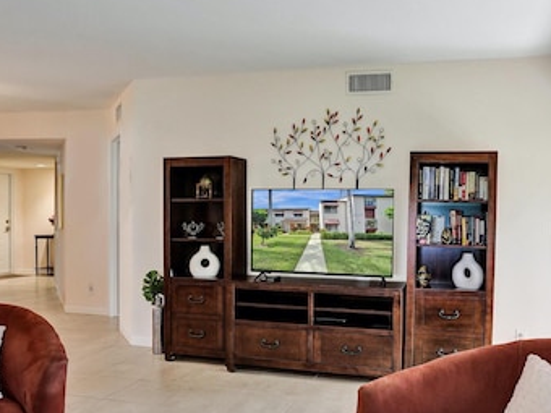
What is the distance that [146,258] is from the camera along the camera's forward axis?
503 cm

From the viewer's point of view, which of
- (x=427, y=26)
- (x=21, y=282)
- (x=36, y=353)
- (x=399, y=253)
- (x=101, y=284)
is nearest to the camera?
(x=36, y=353)

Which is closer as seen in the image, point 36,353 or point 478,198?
point 36,353

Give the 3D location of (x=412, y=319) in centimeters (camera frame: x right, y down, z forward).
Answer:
(103, 85, 370)

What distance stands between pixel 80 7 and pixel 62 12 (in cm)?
17

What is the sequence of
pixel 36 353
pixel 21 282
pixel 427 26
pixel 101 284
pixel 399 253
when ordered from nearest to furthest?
pixel 36 353, pixel 427 26, pixel 399 253, pixel 101 284, pixel 21 282

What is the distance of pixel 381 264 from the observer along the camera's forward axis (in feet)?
13.1

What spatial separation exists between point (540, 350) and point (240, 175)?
3.12 meters

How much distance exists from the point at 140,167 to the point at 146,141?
258 mm

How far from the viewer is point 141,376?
13.5ft

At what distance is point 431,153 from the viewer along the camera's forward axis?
3.73 meters

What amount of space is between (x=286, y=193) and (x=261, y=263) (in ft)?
2.08

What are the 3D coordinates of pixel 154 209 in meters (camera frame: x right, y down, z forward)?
(-1.12, 0.04, 5.00)

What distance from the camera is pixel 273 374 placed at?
4.06 metres

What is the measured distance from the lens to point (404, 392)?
1.77 m

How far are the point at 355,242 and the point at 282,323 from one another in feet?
2.85

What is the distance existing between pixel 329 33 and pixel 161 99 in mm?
2041

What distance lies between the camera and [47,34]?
3819 millimetres

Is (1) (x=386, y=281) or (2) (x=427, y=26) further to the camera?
(1) (x=386, y=281)

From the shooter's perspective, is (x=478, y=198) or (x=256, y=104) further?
(x=256, y=104)

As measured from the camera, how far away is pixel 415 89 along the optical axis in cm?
410

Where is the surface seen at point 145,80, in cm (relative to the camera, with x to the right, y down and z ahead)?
(-121, -119, 500)

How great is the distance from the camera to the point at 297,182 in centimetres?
446
